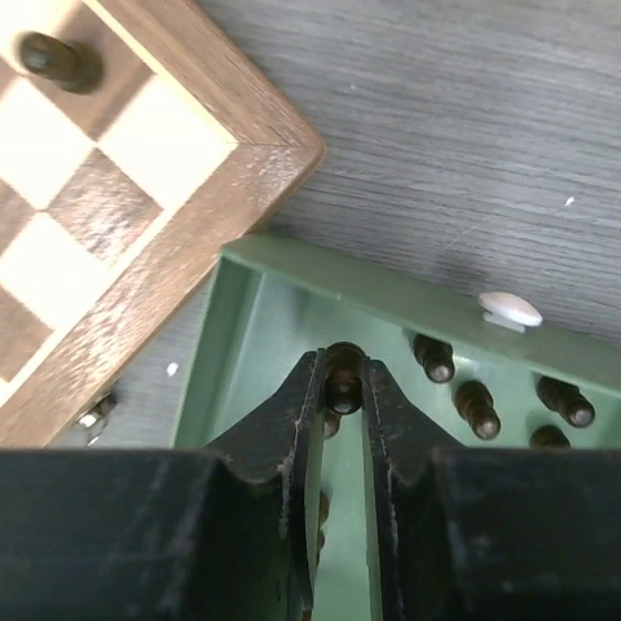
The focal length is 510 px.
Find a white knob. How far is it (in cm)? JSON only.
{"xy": [510, 307], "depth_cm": 16.0}
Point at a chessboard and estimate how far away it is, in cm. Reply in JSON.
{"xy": [89, 207], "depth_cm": 17.0}
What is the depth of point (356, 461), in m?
0.22
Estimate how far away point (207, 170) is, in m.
0.17
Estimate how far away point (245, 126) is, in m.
0.16
